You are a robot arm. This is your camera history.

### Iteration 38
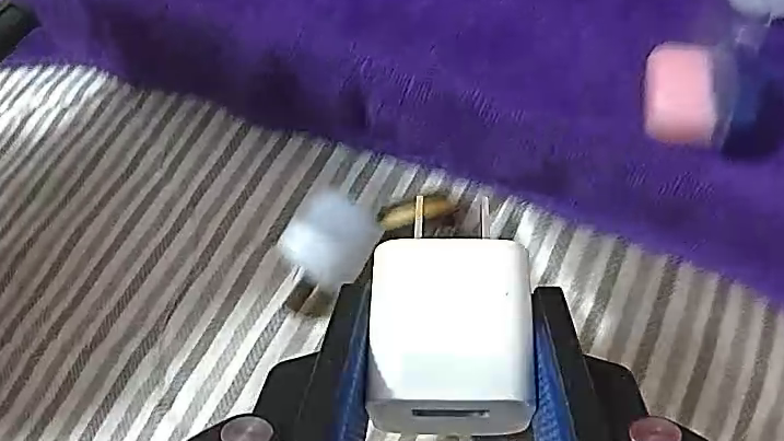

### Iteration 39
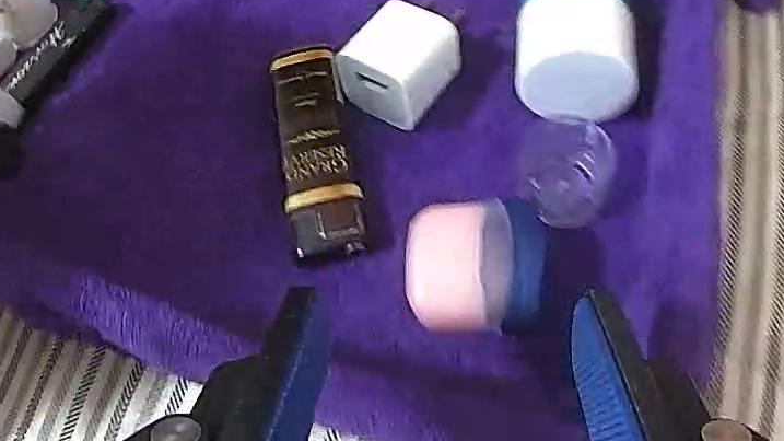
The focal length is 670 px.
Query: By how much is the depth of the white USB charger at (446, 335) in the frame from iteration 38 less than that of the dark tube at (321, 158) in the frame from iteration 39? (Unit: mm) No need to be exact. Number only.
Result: 95
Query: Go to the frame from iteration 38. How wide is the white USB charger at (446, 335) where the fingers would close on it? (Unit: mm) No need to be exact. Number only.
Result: 26
